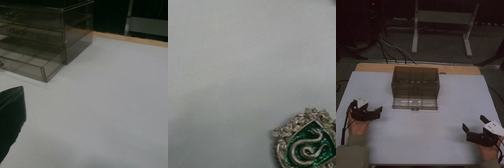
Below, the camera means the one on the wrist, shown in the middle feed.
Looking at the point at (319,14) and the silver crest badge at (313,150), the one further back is the point at (319,14).
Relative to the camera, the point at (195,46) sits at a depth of seventeen centimetres.
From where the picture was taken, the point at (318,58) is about sixteen centimetres away.
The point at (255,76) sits sixteen centimetres from the camera.
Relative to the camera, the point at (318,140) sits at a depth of twelve centimetres.
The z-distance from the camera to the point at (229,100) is fifteen centimetres.
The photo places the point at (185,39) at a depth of eighteen centimetres.
